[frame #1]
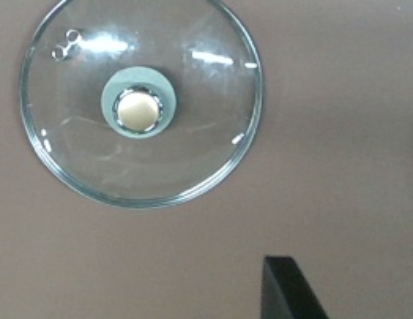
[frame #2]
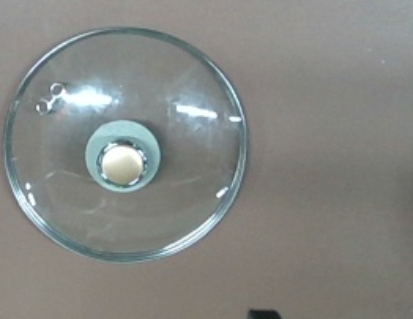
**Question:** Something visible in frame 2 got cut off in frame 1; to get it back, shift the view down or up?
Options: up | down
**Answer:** up

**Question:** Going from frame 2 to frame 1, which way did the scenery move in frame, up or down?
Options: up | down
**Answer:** up

